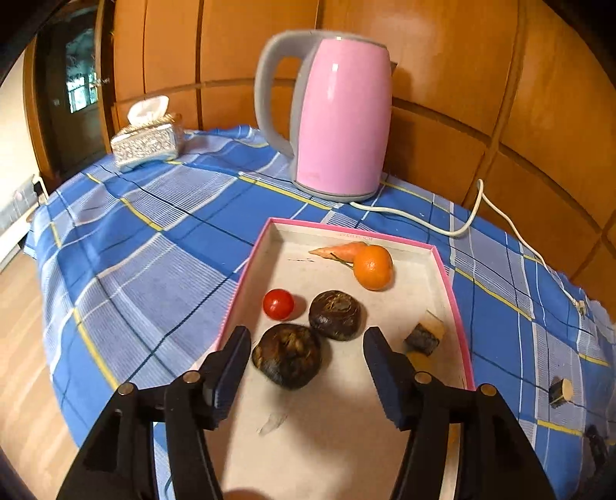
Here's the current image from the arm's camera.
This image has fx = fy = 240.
What distance is there between the point at column 437, row 147 and the silver tissue box at column 148, row 144? Measure in metres. Digits only. -> 0.607
Pick the farther one: the silver tissue box at column 148, row 144 or the carrot at column 339, row 250. -> silver tissue box
Of the point at column 435, row 192 and the blue plaid cloth at column 162, row 246, which one is farther from the camera? -> point at column 435, row 192
How far off is the cut stub at column 426, row 335 from whoever took this picture? Measure in metres. Digits only. -> 0.160
In this picture, how far from the camera is the orange at column 372, row 267? Measure in metres. Digits only. -> 0.203
Which one is less deep in the scene, the small red tomato at column 278, row 304 or the pink-rimmed tray at column 410, row 282? -> small red tomato
So which is further, the point at column 380, row 99 or the point at column 437, row 147? -> point at column 437, row 147
Judge whether the pink kettle at column 339, row 119 lies more than 0.5 meters away from the camera. (yes/no) -> no
